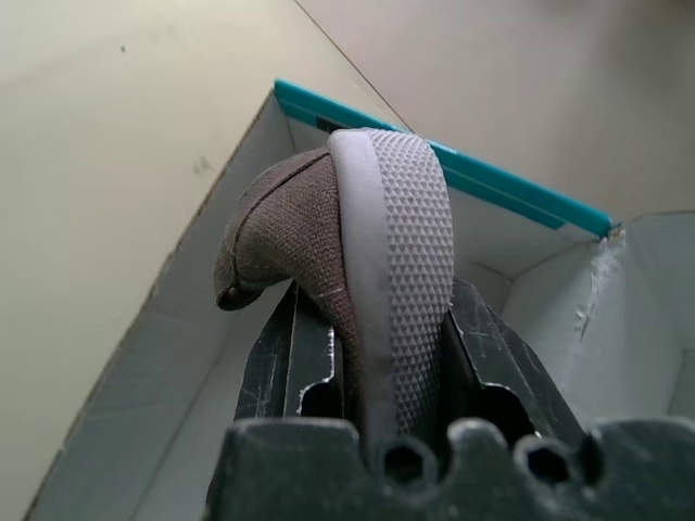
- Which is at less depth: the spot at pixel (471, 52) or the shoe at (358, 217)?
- the shoe at (358, 217)
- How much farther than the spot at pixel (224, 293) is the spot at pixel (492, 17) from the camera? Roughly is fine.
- 181 mm
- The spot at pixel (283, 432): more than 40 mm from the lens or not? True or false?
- true
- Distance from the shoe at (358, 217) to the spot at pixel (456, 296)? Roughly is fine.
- 22 mm
